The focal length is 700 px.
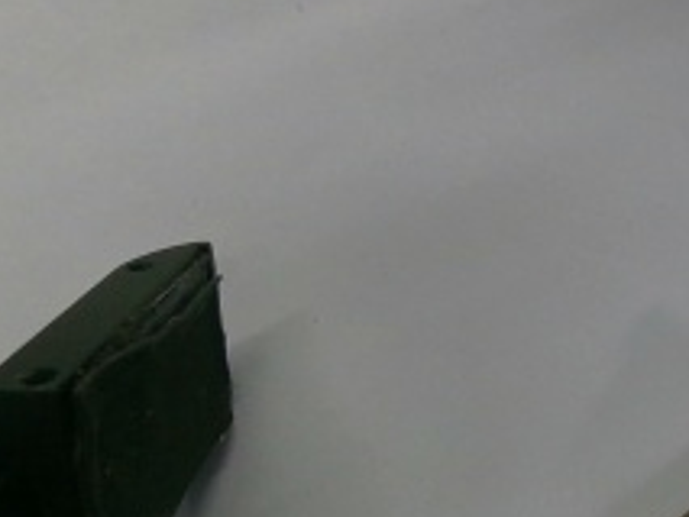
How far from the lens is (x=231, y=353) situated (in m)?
0.110

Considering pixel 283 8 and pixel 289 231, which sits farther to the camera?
pixel 283 8

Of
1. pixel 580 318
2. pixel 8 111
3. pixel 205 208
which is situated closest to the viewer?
pixel 580 318

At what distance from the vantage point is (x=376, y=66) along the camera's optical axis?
0.148 metres

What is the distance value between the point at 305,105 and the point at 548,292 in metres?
0.062

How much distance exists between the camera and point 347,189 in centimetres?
12.8

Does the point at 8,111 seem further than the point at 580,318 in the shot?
Yes

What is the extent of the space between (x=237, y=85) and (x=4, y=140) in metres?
0.044

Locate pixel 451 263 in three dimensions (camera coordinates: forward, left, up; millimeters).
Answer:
(116, -18, -1)

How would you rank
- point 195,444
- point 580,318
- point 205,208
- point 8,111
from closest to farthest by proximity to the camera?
point 195,444 < point 580,318 < point 205,208 < point 8,111

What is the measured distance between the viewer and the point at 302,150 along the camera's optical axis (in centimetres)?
13.5

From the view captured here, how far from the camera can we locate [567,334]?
106mm

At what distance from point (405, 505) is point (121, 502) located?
0.131 feet

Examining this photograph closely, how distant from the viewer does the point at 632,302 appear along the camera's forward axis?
0.355 ft

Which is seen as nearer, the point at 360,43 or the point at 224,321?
the point at 224,321

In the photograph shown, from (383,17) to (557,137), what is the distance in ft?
0.168

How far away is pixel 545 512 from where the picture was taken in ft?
0.297

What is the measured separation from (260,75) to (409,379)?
7.6cm

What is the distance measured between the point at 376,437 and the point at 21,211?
0.076 metres

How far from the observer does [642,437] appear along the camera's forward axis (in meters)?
0.095

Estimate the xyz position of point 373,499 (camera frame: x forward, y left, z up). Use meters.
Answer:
(0.095, -0.004, -0.033)

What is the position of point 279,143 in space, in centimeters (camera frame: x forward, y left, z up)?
(13.7, 1.1, 2.1)

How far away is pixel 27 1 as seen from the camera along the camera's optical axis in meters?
0.172
